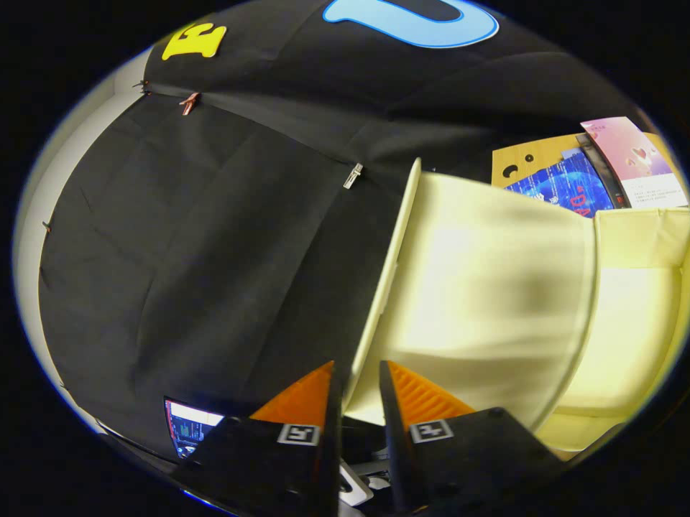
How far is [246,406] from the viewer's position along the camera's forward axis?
0.622 m

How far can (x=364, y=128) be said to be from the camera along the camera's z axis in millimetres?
664

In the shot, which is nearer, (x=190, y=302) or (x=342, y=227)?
(x=190, y=302)

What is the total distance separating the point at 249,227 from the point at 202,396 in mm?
694

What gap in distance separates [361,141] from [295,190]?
298 millimetres

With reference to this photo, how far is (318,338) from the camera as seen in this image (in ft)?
2.435

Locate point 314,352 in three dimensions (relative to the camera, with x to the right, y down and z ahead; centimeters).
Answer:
(-10.7, 36.1, 73.4)

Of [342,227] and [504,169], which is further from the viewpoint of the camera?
[342,227]

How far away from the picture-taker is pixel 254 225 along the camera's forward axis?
683mm

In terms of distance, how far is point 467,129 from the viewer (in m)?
0.526

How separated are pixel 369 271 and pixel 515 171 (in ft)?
1.984

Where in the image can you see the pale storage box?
(641, 316)

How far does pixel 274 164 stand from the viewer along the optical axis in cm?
70.6

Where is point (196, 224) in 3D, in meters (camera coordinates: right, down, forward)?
(-0.453, -0.123, 0.611)

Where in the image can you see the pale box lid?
[389,287]

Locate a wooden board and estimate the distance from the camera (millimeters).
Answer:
(533, 161), 409 millimeters

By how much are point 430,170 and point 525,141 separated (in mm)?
382

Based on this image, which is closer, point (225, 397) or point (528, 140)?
point (528, 140)

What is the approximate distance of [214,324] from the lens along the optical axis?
0.622m

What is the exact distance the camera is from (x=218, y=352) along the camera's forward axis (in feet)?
2.022
